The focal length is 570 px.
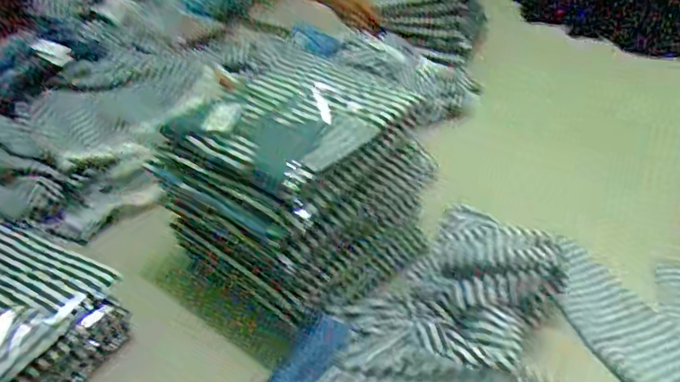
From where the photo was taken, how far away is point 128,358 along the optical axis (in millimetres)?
763

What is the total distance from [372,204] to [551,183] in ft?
2.179

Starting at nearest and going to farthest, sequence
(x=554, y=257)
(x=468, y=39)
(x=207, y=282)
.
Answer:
1. (x=554, y=257)
2. (x=207, y=282)
3. (x=468, y=39)

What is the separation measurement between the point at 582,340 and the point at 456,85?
681 mm

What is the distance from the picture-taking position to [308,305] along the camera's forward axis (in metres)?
0.726

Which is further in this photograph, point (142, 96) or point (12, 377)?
point (142, 96)

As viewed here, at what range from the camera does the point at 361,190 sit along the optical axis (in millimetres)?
741

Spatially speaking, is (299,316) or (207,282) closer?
(299,316)

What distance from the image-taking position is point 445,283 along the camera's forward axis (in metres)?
0.749

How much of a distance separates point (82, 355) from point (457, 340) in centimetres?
46.7

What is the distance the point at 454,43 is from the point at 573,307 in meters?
0.901

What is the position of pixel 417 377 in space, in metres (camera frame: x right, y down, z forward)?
(0.093, 0.225, 0.681)

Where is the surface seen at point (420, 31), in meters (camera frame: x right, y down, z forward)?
(0.215, -0.427, 1.519)

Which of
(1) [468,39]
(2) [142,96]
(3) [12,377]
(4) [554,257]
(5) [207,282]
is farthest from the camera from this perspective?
(1) [468,39]

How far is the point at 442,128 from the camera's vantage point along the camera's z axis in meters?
1.274

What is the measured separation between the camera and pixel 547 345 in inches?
29.40

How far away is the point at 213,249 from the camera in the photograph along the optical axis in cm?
84.4

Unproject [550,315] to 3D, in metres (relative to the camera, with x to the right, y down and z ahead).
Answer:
(0.291, 0.172, 0.783)

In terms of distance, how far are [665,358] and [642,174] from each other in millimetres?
586

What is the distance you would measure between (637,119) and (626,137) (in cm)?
4.2

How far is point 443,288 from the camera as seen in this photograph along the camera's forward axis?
74.3 cm

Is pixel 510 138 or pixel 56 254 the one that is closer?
pixel 56 254

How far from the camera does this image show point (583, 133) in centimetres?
124.2
